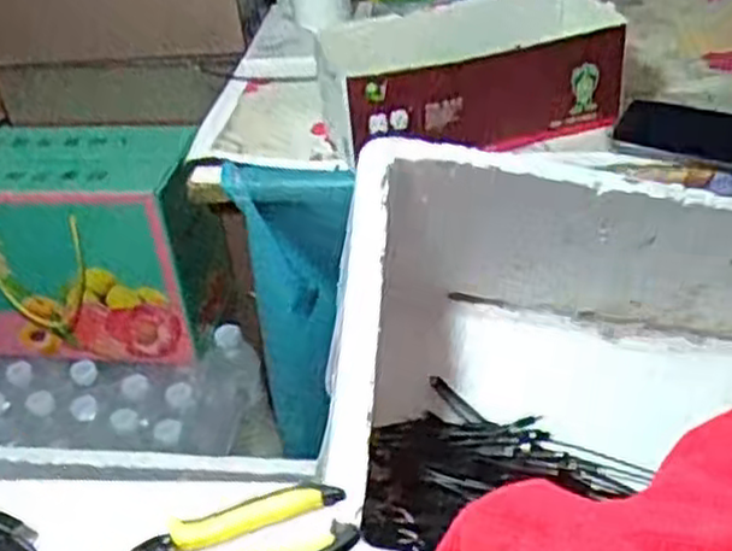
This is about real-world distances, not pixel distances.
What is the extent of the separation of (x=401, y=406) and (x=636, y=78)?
387 mm

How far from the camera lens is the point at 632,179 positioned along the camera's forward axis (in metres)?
0.730

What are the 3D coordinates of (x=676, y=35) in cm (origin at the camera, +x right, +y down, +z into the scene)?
(32.3, -24.9, 95.8)

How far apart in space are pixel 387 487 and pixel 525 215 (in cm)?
24.6

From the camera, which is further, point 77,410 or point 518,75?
point 77,410

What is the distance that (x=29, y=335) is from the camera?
1093 mm

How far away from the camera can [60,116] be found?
1.092 meters

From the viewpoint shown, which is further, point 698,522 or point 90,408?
point 90,408

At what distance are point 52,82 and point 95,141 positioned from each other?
8.7cm

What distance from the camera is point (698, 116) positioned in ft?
2.601

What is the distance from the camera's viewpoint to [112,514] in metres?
0.534

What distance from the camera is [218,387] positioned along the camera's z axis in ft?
3.569

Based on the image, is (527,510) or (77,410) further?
(77,410)

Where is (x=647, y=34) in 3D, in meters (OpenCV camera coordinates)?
(0.290, -0.248, 0.949)

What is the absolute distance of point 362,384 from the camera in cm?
60.2

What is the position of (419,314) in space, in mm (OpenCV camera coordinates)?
(50, 36, 855)

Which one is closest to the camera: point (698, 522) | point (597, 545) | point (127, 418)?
point (597, 545)

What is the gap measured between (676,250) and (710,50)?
29.1 cm

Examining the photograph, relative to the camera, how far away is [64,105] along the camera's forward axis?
1.084 metres

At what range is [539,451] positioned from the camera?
722 millimetres

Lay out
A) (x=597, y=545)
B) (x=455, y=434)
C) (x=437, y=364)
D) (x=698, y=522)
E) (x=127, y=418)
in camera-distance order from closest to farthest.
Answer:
(x=597, y=545)
(x=698, y=522)
(x=455, y=434)
(x=437, y=364)
(x=127, y=418)

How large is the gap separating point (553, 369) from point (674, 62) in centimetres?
32.8

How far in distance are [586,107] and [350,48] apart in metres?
0.219
